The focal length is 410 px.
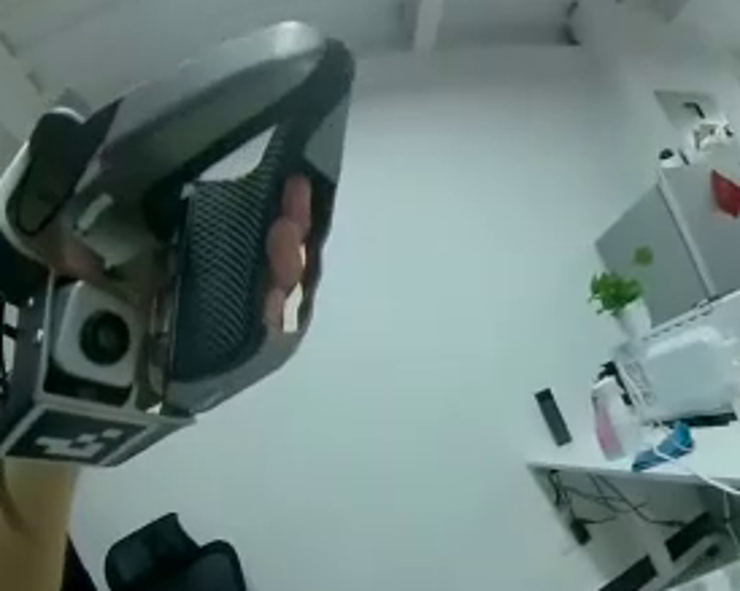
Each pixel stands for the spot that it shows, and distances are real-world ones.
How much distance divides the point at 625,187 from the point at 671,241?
28.52 inches

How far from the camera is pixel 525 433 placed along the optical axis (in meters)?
1.38

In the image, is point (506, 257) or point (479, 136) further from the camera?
point (479, 136)

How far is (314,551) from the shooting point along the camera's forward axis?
1.29 metres

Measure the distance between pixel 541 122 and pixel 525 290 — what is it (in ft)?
2.95

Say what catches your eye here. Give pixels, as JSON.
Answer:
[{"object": "black chair", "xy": [176, 586]}]

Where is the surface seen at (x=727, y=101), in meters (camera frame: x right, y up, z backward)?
(1.835, 1.316, -1.760)

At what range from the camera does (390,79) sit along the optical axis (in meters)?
1.99

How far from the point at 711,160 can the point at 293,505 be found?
7.886 feet

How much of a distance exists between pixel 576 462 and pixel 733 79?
261.8 centimetres

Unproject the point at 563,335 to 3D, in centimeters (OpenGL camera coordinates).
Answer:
(74.6, -13.6, -150.8)

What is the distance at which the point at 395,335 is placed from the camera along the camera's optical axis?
1553 millimetres

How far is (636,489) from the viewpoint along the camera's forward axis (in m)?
1.20

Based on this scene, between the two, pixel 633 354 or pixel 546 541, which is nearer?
pixel 633 354

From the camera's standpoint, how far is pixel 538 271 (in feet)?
5.29

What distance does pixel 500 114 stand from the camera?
6.257ft

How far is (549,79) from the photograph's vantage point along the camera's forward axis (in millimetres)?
2002
